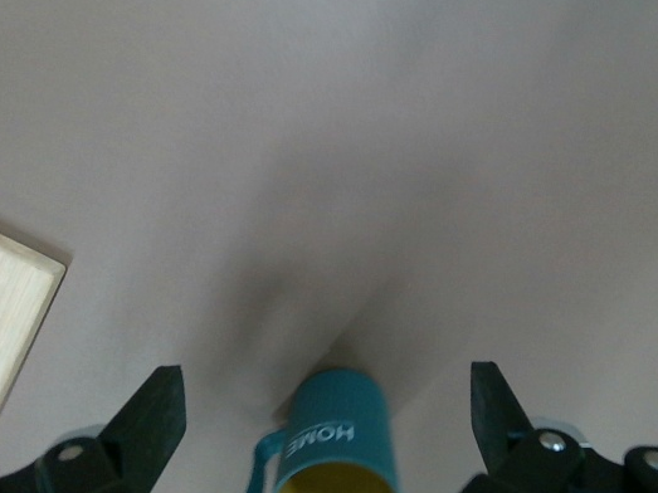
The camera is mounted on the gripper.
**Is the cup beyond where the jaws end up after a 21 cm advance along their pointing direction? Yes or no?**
no

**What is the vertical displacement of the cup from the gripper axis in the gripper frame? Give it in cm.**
10.1 cm down

